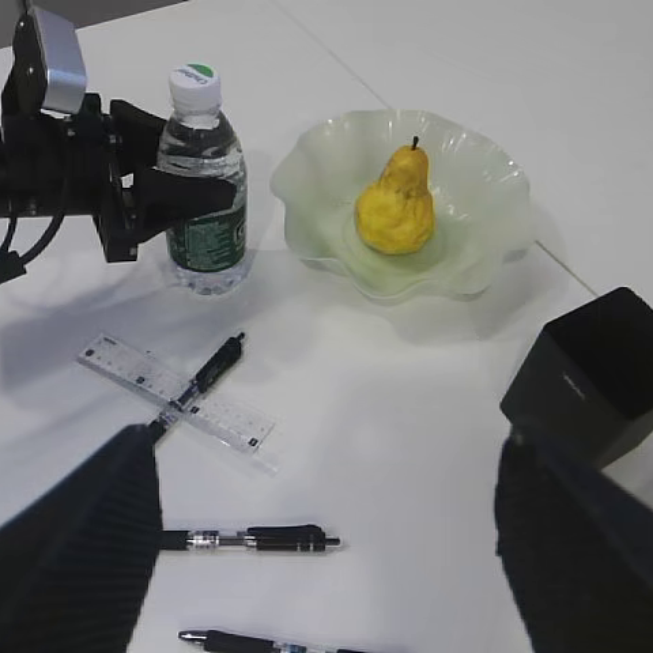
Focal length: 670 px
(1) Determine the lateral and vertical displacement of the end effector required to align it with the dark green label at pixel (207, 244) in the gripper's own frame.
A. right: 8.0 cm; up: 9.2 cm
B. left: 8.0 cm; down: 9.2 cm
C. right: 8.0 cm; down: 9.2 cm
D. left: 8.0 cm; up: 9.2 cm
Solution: B. left: 8.0 cm; down: 9.2 cm
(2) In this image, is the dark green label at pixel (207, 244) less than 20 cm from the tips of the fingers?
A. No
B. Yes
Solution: A. No
